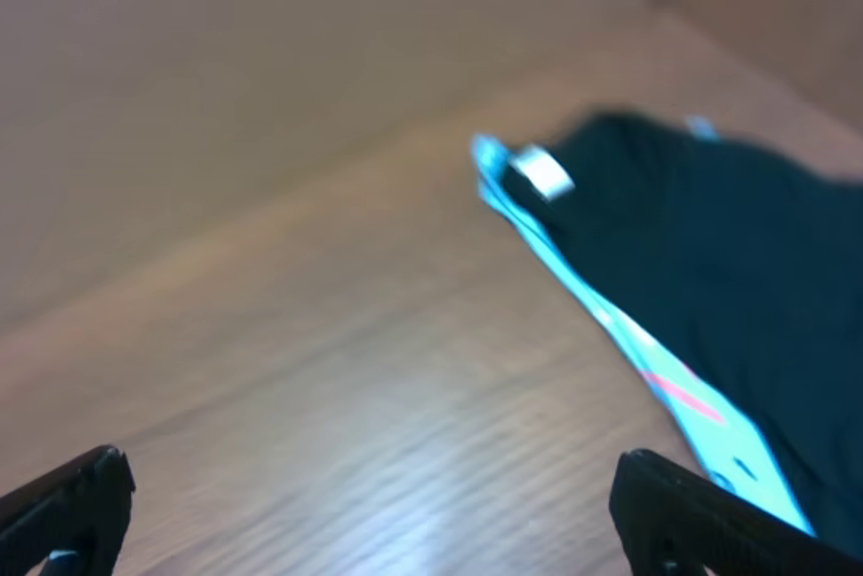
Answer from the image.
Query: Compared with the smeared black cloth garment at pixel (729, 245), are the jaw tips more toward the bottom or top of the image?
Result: The jaw tips are closer to the bottom edge than the smeared black cloth garment at pixel (729, 245).
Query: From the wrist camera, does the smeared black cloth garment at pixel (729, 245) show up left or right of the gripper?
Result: Right, judging by the image.
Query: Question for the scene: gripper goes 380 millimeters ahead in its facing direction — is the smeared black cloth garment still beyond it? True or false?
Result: false
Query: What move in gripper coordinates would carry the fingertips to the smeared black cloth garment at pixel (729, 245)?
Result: It's 247 millimeters right, 51 millimeters down and 266 millimeters forward.
